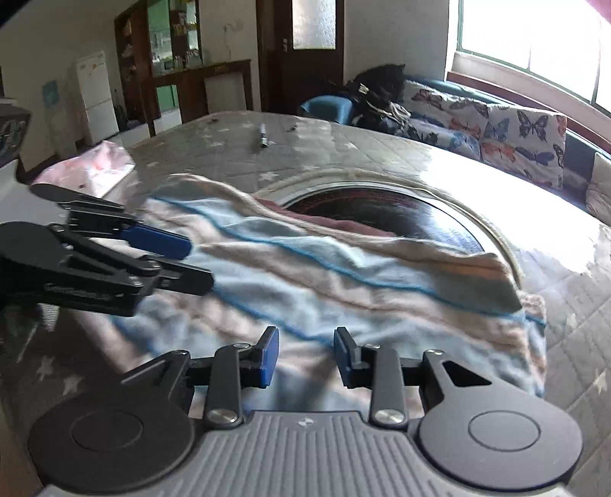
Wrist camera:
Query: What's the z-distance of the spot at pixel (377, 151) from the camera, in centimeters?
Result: 43.2 cm
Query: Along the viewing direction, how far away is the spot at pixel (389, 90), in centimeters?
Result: 153.3 cm
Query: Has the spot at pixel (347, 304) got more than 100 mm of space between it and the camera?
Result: yes
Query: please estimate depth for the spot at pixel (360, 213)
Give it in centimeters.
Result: 29.7 cm
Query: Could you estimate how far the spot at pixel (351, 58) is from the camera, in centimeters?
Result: 172.7 cm
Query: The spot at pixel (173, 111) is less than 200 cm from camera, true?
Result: no
